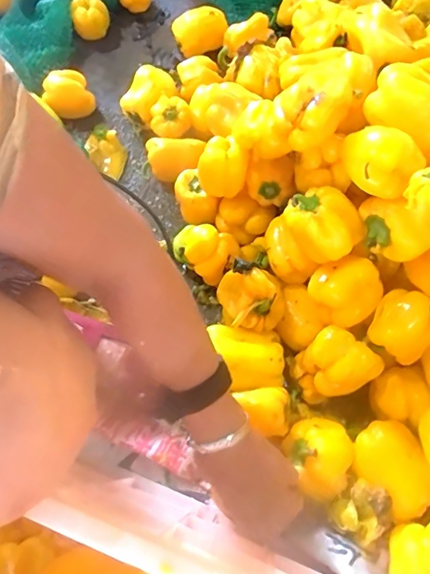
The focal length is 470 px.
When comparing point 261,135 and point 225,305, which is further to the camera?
point 225,305

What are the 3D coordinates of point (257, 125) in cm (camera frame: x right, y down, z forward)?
(5.0, -19.0, 54.3)

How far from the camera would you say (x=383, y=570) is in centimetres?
47.5

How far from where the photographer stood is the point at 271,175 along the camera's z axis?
1.966 ft

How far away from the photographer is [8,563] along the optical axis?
1.296 feet

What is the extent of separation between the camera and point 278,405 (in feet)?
1.757

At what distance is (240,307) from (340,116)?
0.254 metres

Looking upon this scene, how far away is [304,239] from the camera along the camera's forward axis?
534 mm

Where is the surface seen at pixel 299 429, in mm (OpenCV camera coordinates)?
(98, 164, 540)

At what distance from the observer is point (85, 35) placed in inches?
32.75

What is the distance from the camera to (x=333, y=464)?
0.504 metres

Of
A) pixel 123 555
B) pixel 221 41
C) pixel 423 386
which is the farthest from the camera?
pixel 221 41

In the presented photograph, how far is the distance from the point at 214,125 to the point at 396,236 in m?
0.303

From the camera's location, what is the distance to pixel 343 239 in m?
0.513

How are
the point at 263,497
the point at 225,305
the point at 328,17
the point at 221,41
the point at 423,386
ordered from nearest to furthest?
1. the point at 263,497
2. the point at 423,386
3. the point at 225,305
4. the point at 328,17
5. the point at 221,41

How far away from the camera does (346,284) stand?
1.719 ft

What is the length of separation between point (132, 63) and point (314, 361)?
0.624 meters

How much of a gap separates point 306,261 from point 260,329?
4.04 inches

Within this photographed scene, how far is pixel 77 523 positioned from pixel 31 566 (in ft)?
0.504

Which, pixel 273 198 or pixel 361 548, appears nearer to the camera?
pixel 361 548

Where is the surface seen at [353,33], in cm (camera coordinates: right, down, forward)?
(18.9, -34.6, 62.7)

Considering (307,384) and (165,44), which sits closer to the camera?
(307,384)

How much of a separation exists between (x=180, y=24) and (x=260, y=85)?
261 millimetres
